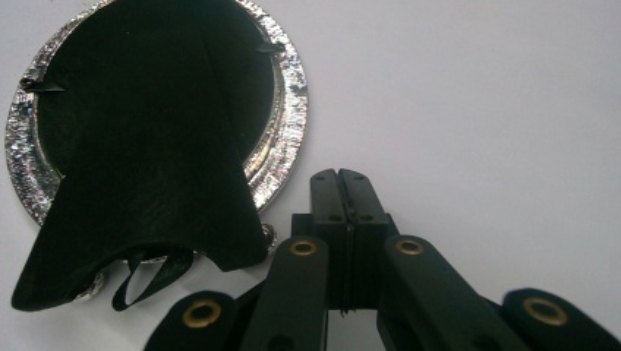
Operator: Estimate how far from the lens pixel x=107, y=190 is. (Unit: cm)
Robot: around 11 centimeters
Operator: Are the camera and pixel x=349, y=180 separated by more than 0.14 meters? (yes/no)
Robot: no
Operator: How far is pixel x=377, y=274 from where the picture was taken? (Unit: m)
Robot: around 0.07 meters
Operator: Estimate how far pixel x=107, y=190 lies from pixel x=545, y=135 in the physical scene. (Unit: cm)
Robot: around 19 centimeters
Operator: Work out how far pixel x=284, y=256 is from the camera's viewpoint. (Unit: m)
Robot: around 0.07 meters
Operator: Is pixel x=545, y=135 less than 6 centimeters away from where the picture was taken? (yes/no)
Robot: no
